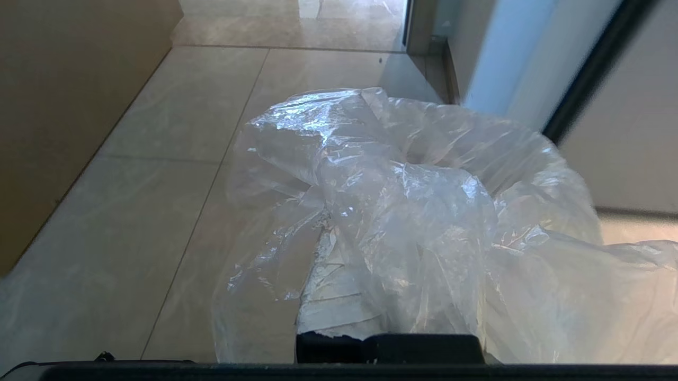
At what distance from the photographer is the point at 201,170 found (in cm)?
99.7

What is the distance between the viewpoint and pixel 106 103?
1.072m

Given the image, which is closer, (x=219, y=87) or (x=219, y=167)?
(x=219, y=167)

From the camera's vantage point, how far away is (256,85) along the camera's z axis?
1.227 m

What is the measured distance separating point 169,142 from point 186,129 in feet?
0.222

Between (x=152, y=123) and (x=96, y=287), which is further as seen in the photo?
(x=152, y=123)

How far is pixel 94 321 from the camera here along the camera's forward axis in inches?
29.32

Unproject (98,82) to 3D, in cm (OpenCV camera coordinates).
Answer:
(-72.8, -33.2, 103.4)

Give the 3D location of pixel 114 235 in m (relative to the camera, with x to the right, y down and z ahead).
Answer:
(-0.572, 0.111, 0.873)

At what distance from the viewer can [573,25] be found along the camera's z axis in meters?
0.558

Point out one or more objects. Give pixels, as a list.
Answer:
- trash bag (423,211)

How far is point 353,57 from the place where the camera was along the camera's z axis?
131.6 cm

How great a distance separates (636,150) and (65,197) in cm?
139.5

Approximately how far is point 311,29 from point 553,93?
107.2 cm

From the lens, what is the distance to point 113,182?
98.1 cm

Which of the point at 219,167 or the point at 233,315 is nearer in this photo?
the point at 233,315

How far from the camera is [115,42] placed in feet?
3.584

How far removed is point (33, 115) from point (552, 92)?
1.183 metres
